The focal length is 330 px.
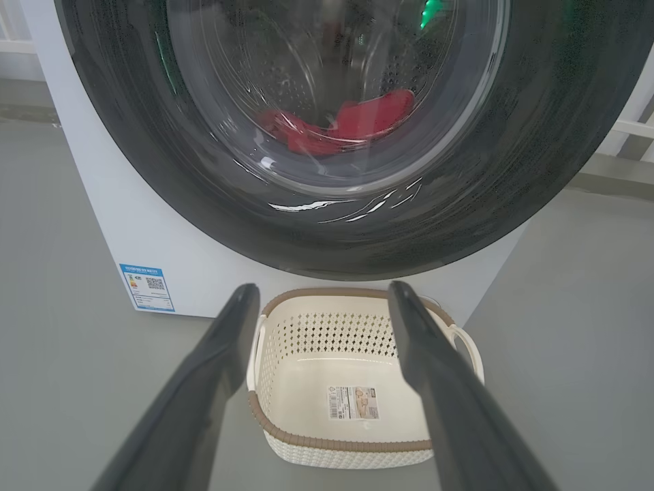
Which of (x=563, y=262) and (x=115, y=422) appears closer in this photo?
(x=115, y=422)

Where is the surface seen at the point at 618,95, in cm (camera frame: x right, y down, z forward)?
(26.9, -13.9, 30.4)

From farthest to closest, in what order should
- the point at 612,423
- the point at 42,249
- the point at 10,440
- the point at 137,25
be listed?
1. the point at 42,249
2. the point at 612,423
3. the point at 10,440
4. the point at 137,25

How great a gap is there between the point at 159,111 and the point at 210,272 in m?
0.26

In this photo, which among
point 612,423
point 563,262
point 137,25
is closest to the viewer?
point 137,25

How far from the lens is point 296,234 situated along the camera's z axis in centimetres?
43.3

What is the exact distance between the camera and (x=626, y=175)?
4.400ft

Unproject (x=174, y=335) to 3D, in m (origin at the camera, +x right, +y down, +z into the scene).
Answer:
(-0.286, 0.171, 0.608)

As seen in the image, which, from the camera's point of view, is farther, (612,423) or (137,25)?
(612,423)

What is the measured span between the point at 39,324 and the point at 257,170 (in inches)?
21.06

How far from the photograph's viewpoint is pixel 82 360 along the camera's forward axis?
0.55 meters

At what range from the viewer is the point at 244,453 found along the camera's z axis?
1.540ft

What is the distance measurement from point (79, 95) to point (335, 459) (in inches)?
20.53

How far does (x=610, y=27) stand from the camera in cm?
27.6

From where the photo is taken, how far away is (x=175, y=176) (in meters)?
0.39

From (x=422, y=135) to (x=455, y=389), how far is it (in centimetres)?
39.0

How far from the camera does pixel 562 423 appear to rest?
0.56 metres

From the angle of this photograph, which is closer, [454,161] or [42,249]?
[454,161]

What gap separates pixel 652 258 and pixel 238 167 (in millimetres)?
1293

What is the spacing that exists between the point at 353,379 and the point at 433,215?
33.4 centimetres

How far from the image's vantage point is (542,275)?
88.5 centimetres

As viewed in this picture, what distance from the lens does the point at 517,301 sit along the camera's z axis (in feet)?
2.59

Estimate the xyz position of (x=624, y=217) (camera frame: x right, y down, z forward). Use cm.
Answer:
(110.2, -10.3, 121.1)
